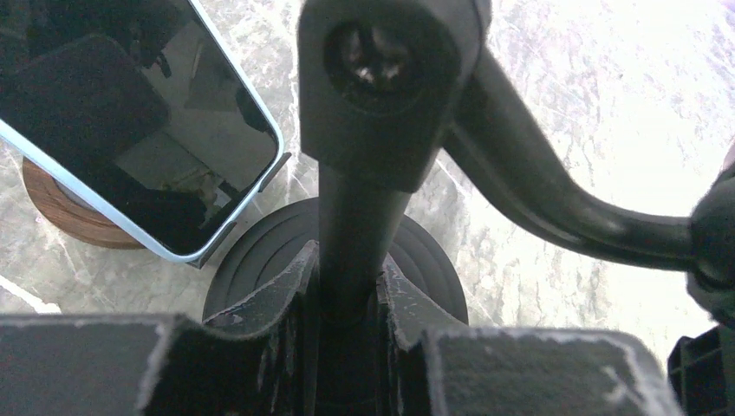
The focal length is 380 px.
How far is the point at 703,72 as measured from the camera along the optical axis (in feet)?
1.15

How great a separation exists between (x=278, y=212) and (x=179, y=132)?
2.35 inches

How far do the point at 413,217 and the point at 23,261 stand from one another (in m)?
0.18

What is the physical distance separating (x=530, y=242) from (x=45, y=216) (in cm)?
24.1

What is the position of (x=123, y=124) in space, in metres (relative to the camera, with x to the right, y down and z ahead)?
(-0.080, -0.028, 0.122)

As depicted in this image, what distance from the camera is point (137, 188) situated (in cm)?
13.0

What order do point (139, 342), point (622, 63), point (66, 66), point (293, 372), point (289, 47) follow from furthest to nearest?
1. point (622, 63)
2. point (289, 47)
3. point (66, 66)
4. point (293, 372)
5. point (139, 342)

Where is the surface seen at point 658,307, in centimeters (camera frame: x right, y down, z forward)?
(17.4, 5.8, 22.1)

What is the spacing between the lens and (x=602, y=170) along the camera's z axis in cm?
26.0

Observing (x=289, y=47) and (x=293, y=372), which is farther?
(x=289, y=47)

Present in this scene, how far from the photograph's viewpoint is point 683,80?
338 mm

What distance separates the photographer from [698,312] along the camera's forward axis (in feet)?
0.74

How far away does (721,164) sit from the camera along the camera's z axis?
0.971ft

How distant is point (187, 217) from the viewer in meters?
0.15

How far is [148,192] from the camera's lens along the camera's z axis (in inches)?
5.23

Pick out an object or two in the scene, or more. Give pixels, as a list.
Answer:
- phone stand (355, 217)

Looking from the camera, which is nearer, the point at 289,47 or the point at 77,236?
the point at 77,236

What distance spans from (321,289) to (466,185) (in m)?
0.14
